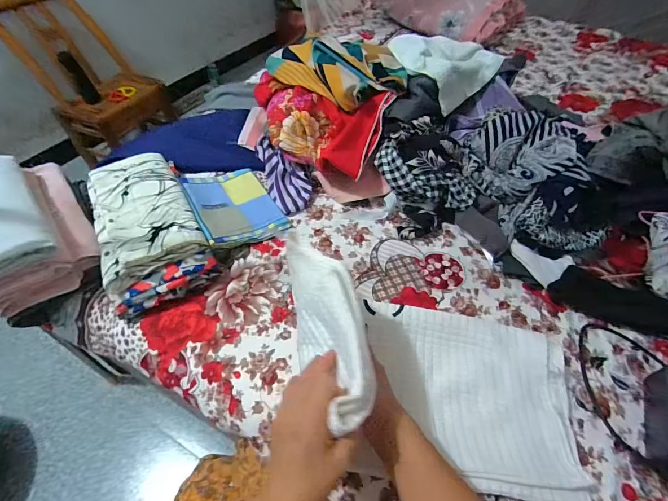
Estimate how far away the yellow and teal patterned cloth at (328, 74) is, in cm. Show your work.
Edge pixels: (266, 70), (408, 75)
Physical span ≈ 28.8 cm
Apparent span = √((408 - 266)² + (75 - 70)²) = 142 px
Focal length ≈ 340 px
Depth = focal length × physical span / apparent span = 340 × 28.8 / 142 = 69.0 cm
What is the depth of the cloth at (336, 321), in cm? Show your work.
Edge pixels: (298, 231), (340, 437)
Physical span ≈ 24.7 cm
Apparent span = √((340 - 298)² + (437 - 231)²) = 210 px
Depth = focal length × physical span / apparent span = 340 × 24.7 / 210 = 40.0 cm
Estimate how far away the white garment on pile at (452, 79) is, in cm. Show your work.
Edge pixels: (396, 36), (456, 108)
Physical span ≈ 19.5 cm
Apparent span = √((456 - 396)² + (108 - 36)²) = 94 px
Depth = focal length × physical span / apparent span = 340 × 19.5 / 94 = 70.5 cm
